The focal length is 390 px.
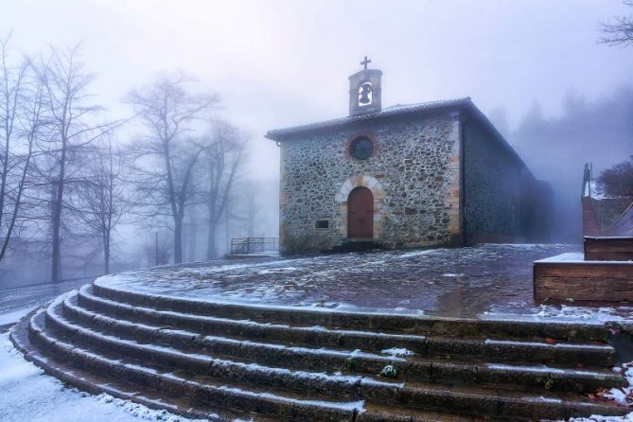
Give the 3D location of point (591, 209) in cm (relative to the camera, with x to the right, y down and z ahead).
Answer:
(807, -4, 1146)

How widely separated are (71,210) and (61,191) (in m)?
0.92

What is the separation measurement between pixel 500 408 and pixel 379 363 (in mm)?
996

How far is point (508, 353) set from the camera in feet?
11.1

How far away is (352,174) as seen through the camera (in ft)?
45.8

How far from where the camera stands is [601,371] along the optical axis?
3.09 m

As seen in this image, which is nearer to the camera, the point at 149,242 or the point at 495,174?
the point at 495,174

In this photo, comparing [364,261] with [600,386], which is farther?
[364,261]

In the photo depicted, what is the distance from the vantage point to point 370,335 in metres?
3.83

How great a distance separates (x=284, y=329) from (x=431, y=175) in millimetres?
9766

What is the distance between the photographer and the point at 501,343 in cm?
341

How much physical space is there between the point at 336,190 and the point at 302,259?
11.0 feet

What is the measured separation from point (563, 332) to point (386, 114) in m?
10.4

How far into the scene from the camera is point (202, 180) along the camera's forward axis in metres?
27.5

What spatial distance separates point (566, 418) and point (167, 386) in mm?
3374

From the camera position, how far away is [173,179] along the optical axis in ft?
73.9

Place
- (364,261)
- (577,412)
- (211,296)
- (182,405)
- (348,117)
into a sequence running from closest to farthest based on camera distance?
(577,412) → (182,405) → (211,296) → (364,261) → (348,117)

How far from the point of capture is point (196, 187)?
25.1 m

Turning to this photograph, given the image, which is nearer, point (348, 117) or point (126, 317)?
point (126, 317)

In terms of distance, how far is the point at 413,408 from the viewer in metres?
3.05

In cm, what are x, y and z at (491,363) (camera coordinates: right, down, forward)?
(147, 129, 329)

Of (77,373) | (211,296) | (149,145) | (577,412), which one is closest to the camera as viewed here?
(577,412)

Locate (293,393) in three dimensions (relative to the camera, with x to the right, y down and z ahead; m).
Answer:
(-0.20, 1.60, 3.44)
